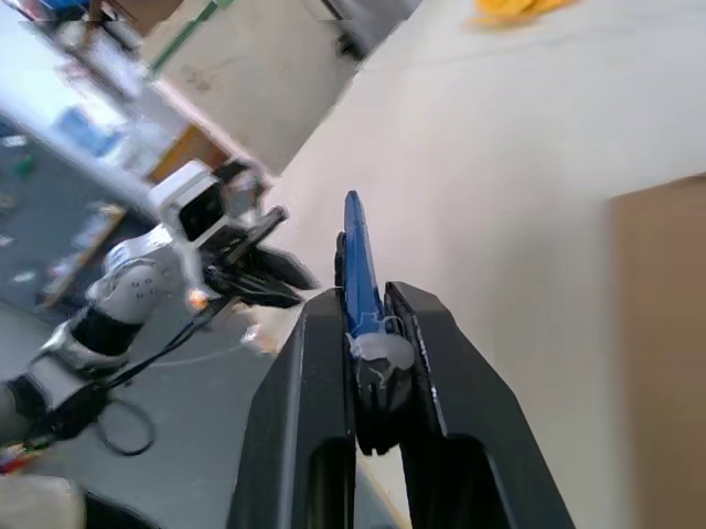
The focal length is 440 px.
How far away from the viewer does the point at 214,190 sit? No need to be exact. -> It's about 32 centimeters away.
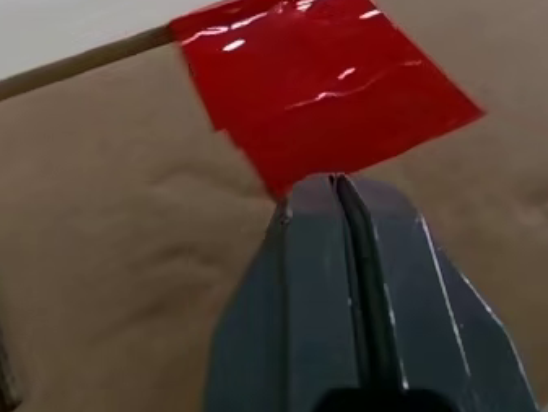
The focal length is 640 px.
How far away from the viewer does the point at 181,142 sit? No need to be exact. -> It's about 12 centimeters away.
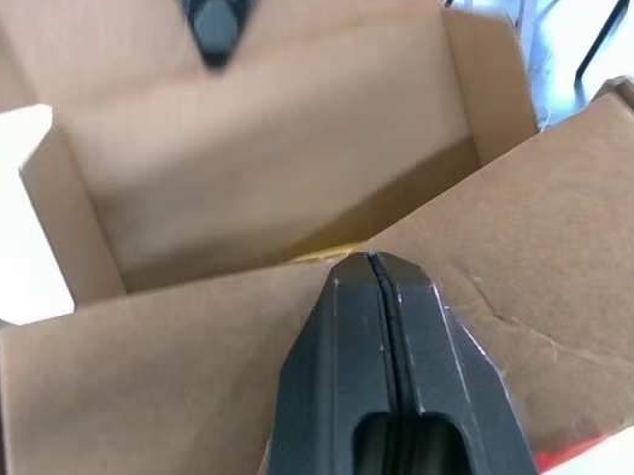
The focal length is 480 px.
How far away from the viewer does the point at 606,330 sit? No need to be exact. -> It's about 9 centimeters away.
